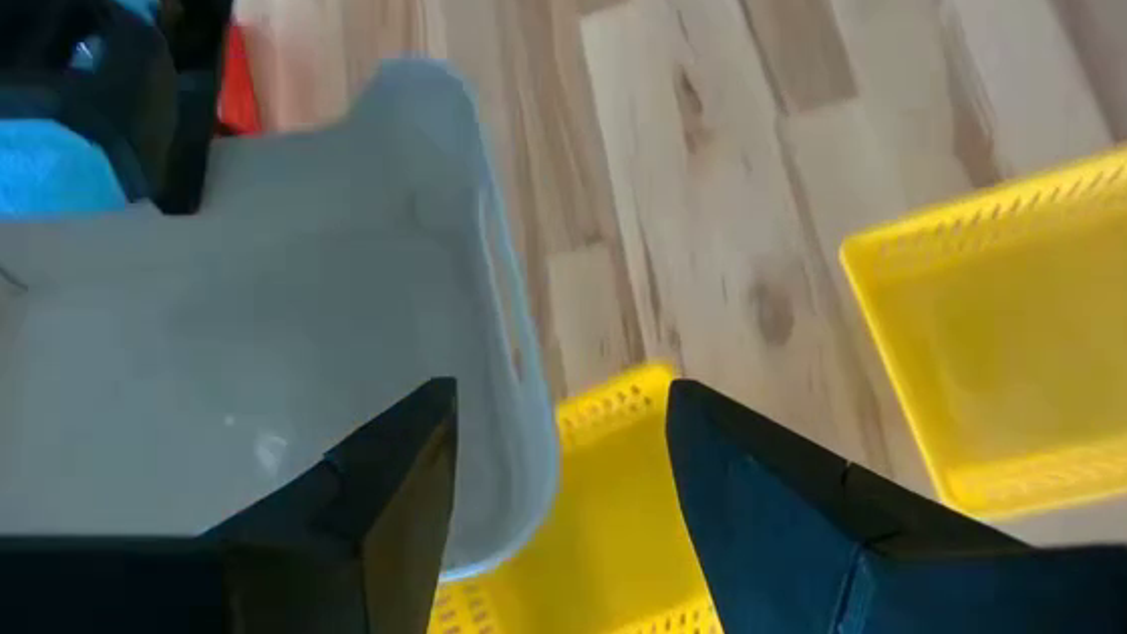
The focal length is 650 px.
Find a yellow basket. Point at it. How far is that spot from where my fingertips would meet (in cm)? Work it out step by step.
Where the fingertips would meet: at (576, 412), depth ≈ 11.0 cm
Yellow basket: at (1001, 282), depth ≈ 28.3 cm
Forward = object depth - fingertip depth = 28.3 - 11.0 = 17.3 cm
Right of the fingertips ≈ 20.3 cm
Down from the fingertips ≈ -2.6 cm
Total distance = √(forward² + right² + down²) = √(17.3² + 20.3² + (-2.6)²) = 26.8 cm
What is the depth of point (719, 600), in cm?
8.7
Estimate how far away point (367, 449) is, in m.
0.077
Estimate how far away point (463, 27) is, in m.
0.422
